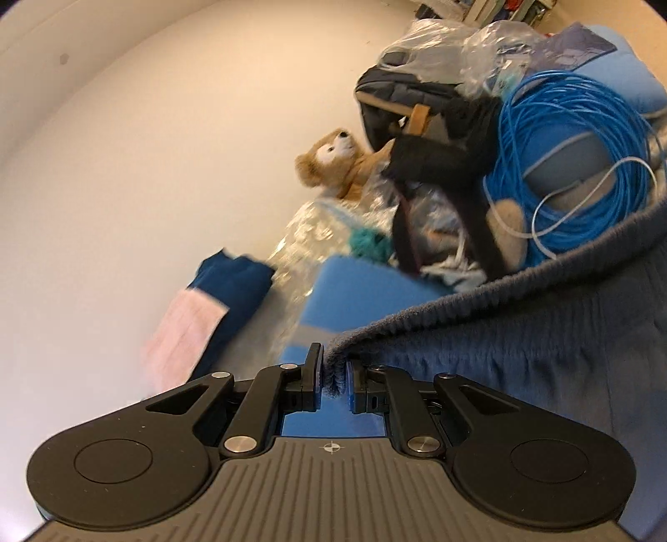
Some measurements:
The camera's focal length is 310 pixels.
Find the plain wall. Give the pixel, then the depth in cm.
(125, 166), 90.1 centimetres
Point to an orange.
I can't see the orange here.
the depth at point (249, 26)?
About 129.2 centimetres.
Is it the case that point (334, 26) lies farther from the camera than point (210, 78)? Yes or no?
Yes.
